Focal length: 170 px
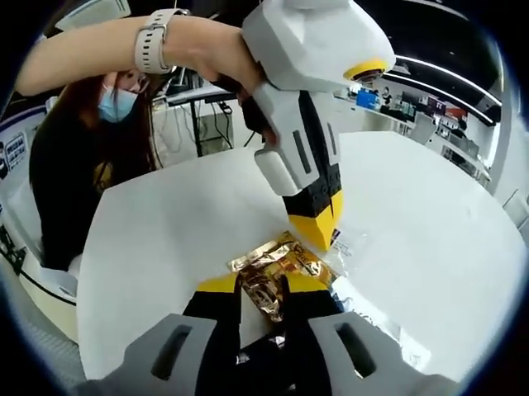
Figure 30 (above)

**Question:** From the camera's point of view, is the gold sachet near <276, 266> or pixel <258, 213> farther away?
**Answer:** pixel <258, 213>

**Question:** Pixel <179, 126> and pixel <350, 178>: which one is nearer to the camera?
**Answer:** pixel <350, 178>

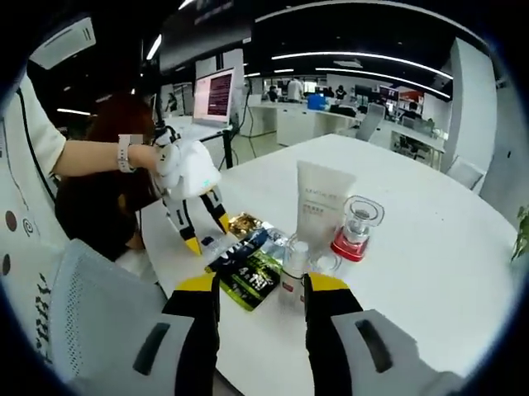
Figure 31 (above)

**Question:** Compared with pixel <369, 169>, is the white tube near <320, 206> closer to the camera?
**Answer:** Yes.

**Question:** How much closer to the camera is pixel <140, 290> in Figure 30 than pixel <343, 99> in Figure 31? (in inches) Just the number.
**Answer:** 168.7

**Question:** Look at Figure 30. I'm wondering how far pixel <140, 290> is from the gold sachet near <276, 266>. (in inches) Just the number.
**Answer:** 4.7

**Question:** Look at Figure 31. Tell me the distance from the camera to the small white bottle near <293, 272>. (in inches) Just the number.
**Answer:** 6.7

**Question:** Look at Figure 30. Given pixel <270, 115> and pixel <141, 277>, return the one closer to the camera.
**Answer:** pixel <270, 115>

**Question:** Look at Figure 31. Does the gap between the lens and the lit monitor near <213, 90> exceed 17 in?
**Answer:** Yes.

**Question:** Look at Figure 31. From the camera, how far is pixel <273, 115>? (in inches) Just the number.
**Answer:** 141.4

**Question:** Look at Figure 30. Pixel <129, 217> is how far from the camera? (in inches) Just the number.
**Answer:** 6.9

